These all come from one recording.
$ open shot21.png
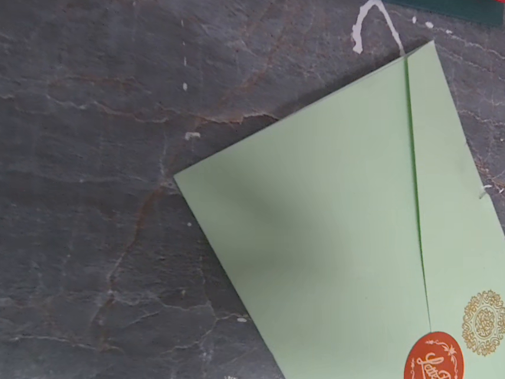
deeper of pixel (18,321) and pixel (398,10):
pixel (398,10)
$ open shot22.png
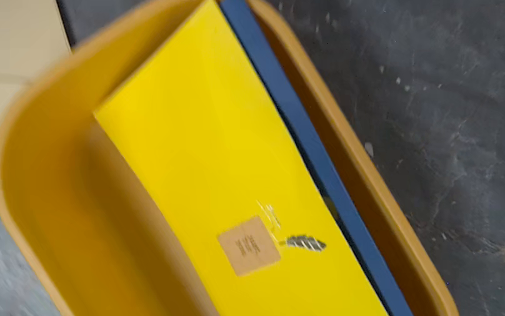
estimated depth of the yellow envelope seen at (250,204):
9 inches
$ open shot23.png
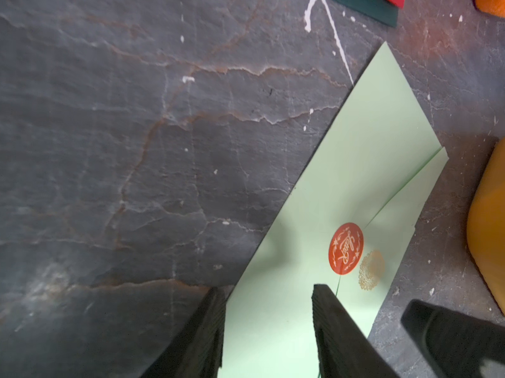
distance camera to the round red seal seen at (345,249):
5 inches
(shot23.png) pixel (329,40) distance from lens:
4 inches
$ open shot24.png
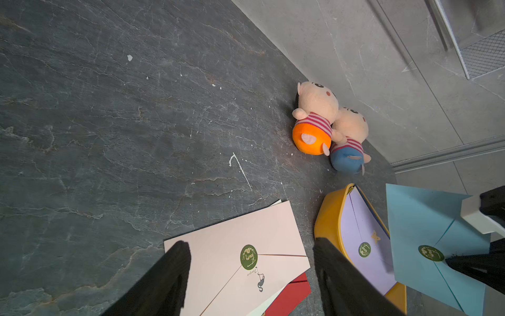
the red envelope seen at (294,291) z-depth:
11 inches
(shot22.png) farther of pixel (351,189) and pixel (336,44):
pixel (336,44)
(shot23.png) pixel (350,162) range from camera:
5 inches
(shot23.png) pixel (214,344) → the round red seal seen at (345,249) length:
3 inches
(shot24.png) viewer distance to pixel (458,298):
11 inches
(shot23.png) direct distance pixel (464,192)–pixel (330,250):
7 inches
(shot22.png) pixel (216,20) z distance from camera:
8 inches
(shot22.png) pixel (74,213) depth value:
10 inches
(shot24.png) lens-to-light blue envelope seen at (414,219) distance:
12 inches
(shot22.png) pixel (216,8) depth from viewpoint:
8 inches
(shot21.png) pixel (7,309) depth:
5 inches
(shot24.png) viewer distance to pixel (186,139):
11 inches
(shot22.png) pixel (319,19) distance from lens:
11 inches
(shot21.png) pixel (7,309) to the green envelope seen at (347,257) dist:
4 inches
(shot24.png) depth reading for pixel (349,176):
21 inches
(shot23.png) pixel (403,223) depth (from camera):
6 inches
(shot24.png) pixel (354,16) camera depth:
18 inches
